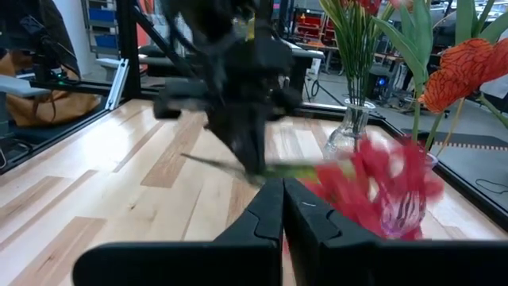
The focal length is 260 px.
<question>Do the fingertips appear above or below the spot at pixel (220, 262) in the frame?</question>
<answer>Above.</answer>
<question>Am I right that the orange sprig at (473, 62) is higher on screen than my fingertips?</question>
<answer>Yes.</answer>
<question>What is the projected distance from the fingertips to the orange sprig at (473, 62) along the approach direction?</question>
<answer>~13 centimetres.</answer>
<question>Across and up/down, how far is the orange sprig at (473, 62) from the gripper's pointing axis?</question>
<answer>Right by 17 centimetres, up by 5 centimetres.</answer>
